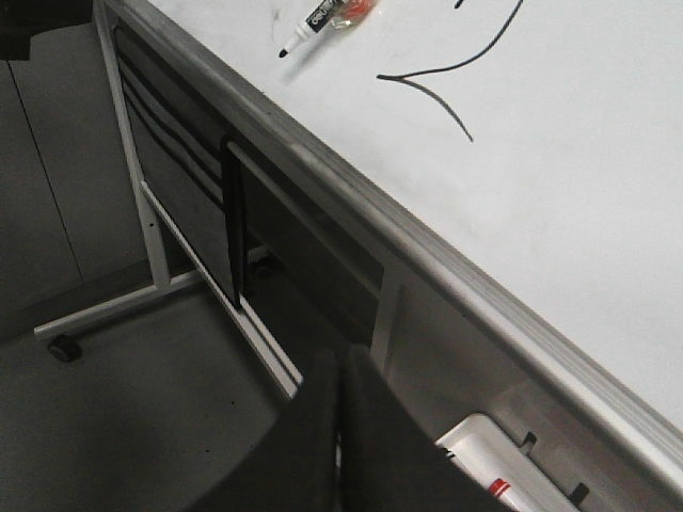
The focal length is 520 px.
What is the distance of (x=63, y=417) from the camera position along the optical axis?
114.9 centimetres

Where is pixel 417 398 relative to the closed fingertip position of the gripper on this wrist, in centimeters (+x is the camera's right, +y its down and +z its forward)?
(6.0, 9.7, 32.2)

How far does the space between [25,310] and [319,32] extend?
3.726ft

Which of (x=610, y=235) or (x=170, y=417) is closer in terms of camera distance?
(x=610, y=235)

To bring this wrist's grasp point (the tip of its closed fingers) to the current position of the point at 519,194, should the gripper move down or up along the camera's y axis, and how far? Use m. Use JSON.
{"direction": "up", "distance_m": 0.058}

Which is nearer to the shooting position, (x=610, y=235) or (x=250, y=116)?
(x=610, y=235)

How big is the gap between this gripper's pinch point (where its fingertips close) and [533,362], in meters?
0.15

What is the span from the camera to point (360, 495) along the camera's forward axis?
69mm

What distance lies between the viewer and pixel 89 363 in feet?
4.12

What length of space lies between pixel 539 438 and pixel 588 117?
20.0cm

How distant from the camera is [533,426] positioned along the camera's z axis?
334 millimetres

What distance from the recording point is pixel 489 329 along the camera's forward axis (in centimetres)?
26.0

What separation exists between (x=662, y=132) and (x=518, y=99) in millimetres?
73

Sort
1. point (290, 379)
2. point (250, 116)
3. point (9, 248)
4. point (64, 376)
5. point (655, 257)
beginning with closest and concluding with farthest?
point (655, 257) → point (250, 116) → point (290, 379) → point (9, 248) → point (64, 376)

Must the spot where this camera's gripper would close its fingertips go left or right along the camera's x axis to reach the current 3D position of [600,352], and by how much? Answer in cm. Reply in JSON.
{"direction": "right", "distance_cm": 11.1}

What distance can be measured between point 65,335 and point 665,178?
1332 millimetres

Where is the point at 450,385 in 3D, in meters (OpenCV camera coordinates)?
(0.079, 0.106, 0.393)

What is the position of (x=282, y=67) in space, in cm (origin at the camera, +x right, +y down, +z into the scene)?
(-4.9, -13.8, 40.7)

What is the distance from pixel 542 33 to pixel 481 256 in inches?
5.01

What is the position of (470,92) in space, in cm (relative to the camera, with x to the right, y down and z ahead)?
(7.2, -8.8, 30.4)

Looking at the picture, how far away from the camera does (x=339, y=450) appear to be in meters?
0.09

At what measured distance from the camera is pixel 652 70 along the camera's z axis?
0.25m

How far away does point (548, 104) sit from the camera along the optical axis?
0.27 m

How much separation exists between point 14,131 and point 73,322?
505mm

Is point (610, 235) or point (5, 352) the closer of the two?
point (610, 235)

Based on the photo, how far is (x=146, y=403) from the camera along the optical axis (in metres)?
1.19

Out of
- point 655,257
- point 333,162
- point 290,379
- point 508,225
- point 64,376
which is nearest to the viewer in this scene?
point 655,257
